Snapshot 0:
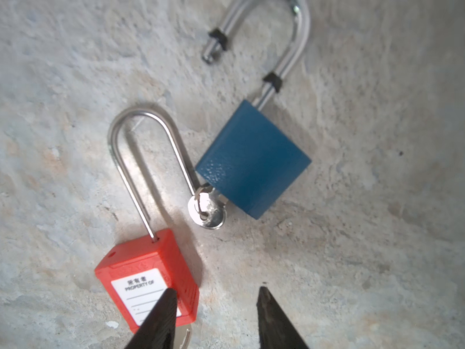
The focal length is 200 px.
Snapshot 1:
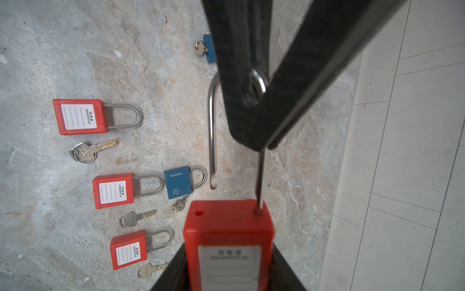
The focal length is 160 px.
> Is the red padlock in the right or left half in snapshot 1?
Left
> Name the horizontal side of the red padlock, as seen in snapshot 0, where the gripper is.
Right
